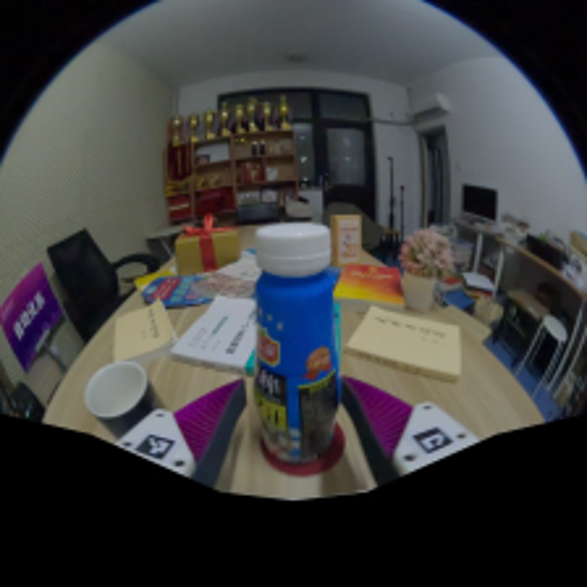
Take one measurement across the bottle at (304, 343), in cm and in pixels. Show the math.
Actual size ≈ 4.6 cm
Endpoints: (258, 343), (336, 343)
Size in the image = 336 - 258 = 78 px
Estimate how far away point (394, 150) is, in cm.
281.9
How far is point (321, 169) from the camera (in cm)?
296.8
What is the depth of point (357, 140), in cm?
281.8
